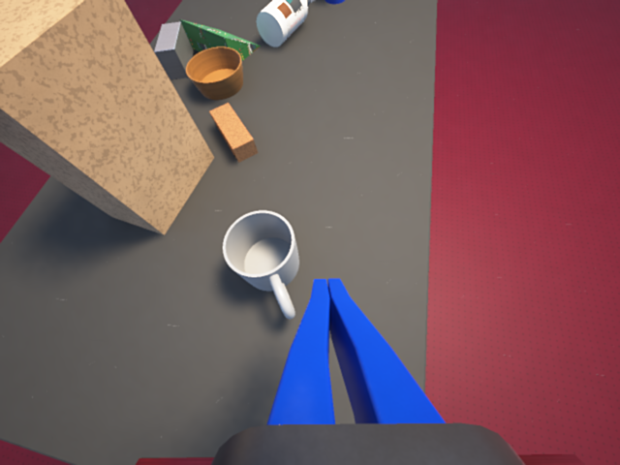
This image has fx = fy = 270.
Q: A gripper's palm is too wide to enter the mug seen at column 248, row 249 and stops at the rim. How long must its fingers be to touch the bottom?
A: ~2 inches
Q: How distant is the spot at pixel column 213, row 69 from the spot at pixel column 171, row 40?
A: ~3 inches
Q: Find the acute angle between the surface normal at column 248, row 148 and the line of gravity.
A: ~89 degrees
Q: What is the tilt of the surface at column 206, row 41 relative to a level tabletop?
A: ~90 degrees
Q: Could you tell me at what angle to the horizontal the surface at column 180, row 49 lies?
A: ~89 degrees
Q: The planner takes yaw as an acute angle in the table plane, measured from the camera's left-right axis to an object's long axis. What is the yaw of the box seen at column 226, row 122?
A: ~59 degrees
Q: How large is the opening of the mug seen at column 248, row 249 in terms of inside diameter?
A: ~3 inches
